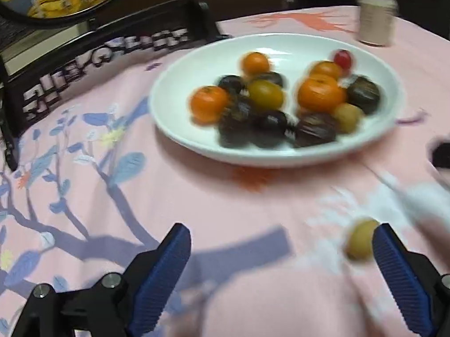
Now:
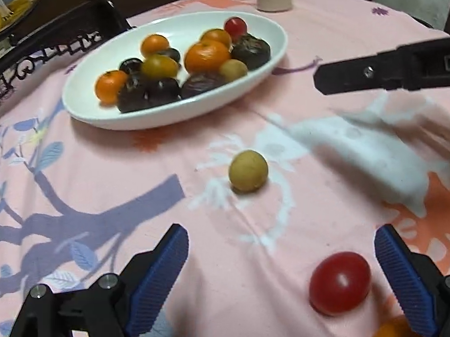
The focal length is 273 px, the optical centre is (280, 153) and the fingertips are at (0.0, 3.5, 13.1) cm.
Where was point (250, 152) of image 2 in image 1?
[371, 221]
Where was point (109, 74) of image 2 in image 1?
[207, 91]
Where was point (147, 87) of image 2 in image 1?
[256, 119]
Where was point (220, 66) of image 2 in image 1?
[335, 108]
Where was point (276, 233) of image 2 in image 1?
[384, 306]
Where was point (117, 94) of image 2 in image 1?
[219, 117]
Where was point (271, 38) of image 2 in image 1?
[385, 85]
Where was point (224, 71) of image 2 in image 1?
[339, 115]
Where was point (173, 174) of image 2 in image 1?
[279, 224]
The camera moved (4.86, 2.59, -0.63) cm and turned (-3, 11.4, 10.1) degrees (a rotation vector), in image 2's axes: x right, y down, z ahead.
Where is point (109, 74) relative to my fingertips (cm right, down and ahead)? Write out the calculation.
In image 1: (207, 91)
Lens distortion: too large to triangulate
Depth ≈ 22.4 cm
Right of the camera ≈ -17.0 cm
Down from the camera ≈ -7.8 cm
Offset = (right, down, depth) - fingertips = (-17.0, -7.8, 22.4) - (0.0, 3.5, 13.1) = (-17.0, -11.3, 9.3) cm
Is that point where the fingertips would close? no
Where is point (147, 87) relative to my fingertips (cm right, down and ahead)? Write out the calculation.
In image 1: (256, 119)
Lens distortion: too large to triangulate
Depth ≈ 21.1 cm
Right of the camera ≈ -11.5 cm
Down from the camera ≈ -5.7 cm
Offset = (right, down, depth) - fingertips = (-11.5, -5.7, 21.1) - (0.0, 3.5, 13.1) = (-11.5, -9.2, 8.0) cm
Is that point where the fingertips would close? no
